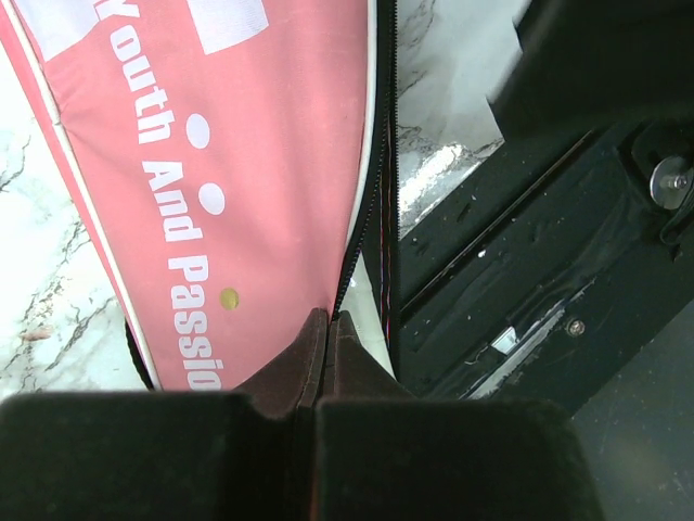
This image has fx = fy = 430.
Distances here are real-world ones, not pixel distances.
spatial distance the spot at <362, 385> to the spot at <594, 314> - 22.1cm
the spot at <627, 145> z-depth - 23.8cm
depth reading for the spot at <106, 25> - 16.0cm
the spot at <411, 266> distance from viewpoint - 23.3cm
